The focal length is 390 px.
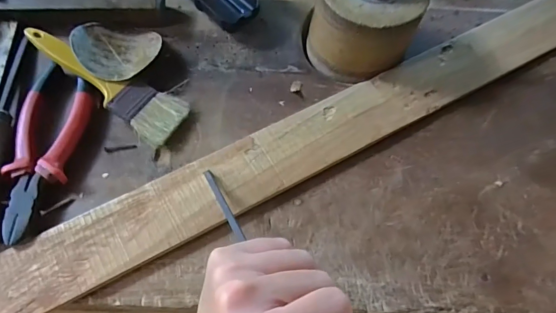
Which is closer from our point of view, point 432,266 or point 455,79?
point 432,266

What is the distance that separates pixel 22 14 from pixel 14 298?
0.305 metres

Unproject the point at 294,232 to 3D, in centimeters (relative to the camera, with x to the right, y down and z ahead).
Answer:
(1.3, 6.5, 33.3)

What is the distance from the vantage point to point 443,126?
0.401 m

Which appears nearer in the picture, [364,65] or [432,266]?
[432,266]

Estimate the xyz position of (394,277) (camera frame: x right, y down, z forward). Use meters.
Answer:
(0.093, 0.099, 0.323)

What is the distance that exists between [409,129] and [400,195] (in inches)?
2.83

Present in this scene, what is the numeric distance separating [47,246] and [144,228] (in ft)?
0.261

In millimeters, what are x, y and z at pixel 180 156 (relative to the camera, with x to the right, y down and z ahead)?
(-93, 0, 356)

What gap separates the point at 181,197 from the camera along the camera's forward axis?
1.072ft

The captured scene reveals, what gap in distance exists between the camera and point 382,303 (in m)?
0.313

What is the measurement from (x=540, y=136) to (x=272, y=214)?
0.893ft

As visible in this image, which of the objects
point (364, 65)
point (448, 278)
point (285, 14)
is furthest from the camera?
point (285, 14)

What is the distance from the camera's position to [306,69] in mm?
425

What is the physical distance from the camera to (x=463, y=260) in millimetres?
337

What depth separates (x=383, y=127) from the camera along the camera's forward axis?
38.4 cm

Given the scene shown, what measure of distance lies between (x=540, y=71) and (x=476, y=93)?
76 millimetres

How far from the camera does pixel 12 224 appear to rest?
0.290 m

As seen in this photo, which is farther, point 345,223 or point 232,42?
point 232,42

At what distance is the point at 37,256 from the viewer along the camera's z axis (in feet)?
0.944

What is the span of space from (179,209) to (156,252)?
4.1 centimetres

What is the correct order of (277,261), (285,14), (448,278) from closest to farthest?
(277,261), (448,278), (285,14)

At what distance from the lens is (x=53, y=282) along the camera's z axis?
0.917 ft
